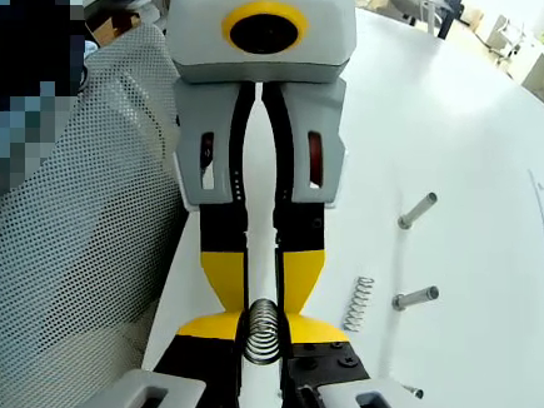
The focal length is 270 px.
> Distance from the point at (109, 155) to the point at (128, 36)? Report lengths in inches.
About 4.5 in
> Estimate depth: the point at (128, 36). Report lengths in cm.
About 18.4 cm
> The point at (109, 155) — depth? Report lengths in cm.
About 20.2 cm
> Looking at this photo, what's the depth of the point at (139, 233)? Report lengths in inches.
About 9.4 in
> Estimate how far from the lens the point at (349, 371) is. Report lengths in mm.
About 68 mm
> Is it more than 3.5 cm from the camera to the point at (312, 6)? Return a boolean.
True
